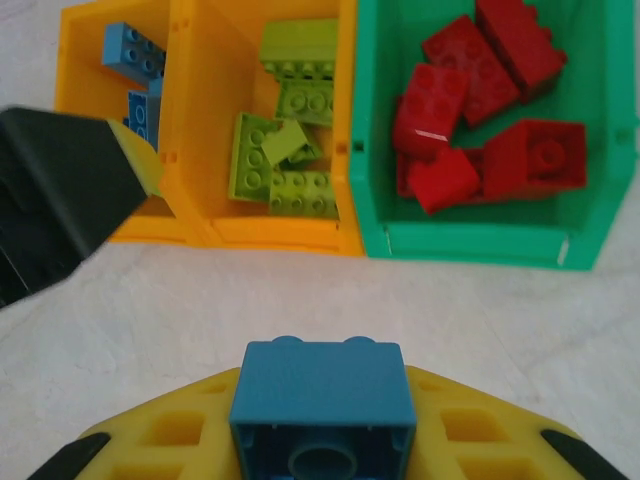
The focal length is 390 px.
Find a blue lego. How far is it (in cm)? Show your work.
Pixel: (323, 410)
Endpoints: (232, 408), (413, 408)
Apparent span = 413 - 232 = 181 px
Actual span ≈ 2.9 cm
Distance = focal length × actual span / apparent span = 390 × 2.9 / 181 = 6.2 cm
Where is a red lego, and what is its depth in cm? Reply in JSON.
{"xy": [458, 47], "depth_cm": 24.0}
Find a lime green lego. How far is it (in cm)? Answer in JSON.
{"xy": [301, 194], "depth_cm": 27.5}
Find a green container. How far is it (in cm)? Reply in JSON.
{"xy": [558, 232], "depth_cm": 19.4}
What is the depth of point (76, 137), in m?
0.151
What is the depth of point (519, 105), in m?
0.239
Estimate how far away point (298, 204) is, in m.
0.275
